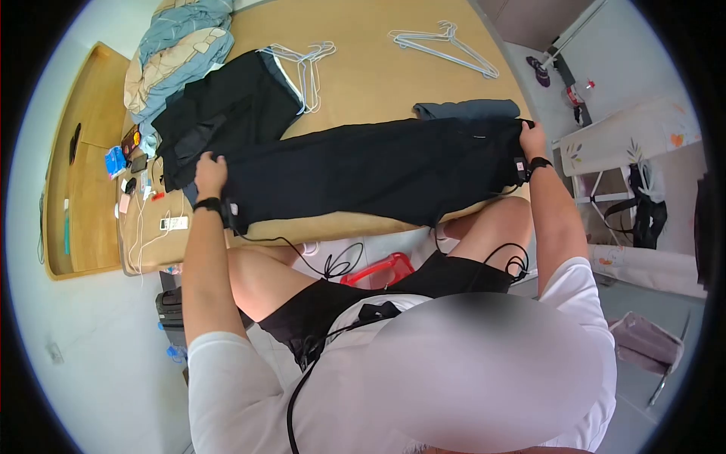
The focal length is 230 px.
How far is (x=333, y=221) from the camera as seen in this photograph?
25.42 inches

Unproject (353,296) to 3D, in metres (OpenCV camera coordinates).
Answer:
(-0.018, 0.162, 0.557)

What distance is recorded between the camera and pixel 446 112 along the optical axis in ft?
1.90

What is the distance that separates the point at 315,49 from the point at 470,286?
2.894ft

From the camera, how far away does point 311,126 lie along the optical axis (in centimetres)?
61.8

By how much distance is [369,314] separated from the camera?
1.483 ft

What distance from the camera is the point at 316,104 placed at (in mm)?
625

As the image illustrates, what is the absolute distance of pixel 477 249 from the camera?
20.83 inches

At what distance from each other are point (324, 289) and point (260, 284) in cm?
16.1

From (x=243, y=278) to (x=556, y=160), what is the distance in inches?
62.95

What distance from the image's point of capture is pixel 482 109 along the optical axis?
1.848 ft

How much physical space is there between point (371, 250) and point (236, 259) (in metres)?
0.64

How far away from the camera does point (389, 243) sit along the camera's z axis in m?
1.04

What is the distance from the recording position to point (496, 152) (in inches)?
21.28

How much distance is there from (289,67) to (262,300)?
72.3 centimetres

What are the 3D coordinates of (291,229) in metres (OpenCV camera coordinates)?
(-0.200, -0.005, 0.652)

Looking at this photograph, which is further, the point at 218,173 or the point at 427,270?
the point at 427,270

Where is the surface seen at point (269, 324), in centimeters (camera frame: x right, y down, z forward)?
(-23.0, 23.7, 52.1)

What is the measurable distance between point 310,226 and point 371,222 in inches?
6.85
